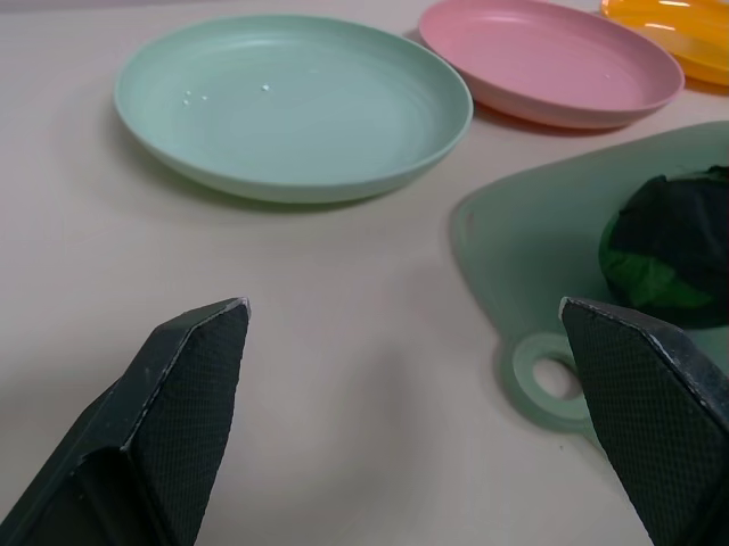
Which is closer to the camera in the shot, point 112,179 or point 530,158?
point 112,179

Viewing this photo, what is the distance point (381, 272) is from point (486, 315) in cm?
4.5

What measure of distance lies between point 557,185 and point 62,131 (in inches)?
10.03

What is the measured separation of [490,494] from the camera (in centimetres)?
12.8

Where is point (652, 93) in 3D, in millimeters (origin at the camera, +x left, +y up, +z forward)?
(-204, 129, 315)

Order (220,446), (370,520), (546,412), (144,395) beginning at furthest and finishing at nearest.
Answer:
(546,412), (370,520), (220,446), (144,395)

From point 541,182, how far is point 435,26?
186 millimetres

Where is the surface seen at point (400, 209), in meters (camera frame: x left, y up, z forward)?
(-0.017, 0.031, 0.211)

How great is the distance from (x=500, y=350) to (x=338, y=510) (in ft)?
0.259

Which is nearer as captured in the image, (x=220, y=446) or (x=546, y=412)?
(x=220, y=446)

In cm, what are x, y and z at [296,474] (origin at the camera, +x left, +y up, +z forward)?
(1.9, -5.6, 12.6)

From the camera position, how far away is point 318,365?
151 millimetres

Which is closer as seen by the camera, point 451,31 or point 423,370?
point 423,370

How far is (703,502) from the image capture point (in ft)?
0.198

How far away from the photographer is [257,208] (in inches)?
7.88

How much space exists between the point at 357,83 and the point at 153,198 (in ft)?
0.502

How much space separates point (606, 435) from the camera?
0.274 ft

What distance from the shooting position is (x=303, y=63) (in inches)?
11.62

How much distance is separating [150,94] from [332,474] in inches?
8.59

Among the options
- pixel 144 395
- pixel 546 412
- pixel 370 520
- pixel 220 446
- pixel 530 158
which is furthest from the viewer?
pixel 530 158

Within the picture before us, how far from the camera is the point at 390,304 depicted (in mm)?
173

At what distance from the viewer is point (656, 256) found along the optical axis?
0.152 m

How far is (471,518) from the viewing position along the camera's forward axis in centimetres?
12.4
